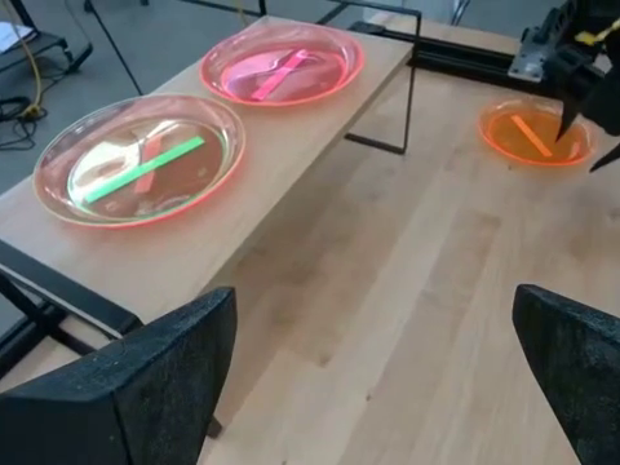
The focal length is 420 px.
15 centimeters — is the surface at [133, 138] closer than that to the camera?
No
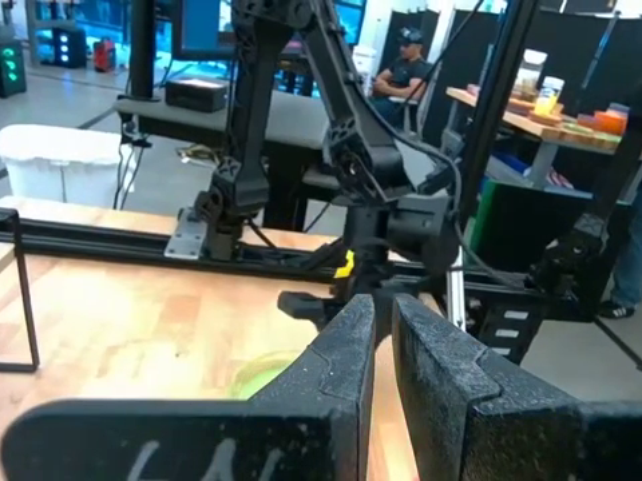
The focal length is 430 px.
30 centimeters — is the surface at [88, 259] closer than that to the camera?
No
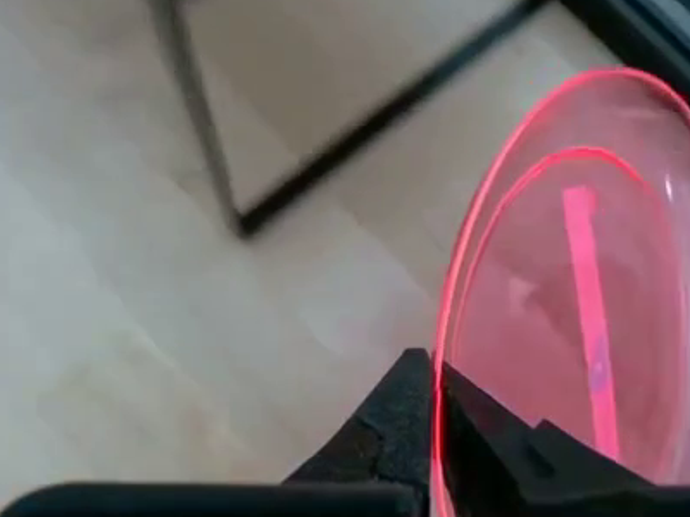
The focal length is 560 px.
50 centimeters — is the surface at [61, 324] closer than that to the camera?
Yes
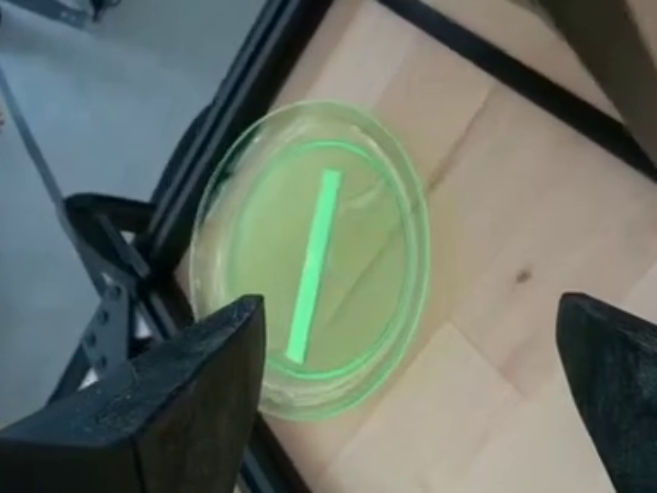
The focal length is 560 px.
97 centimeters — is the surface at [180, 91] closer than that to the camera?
No
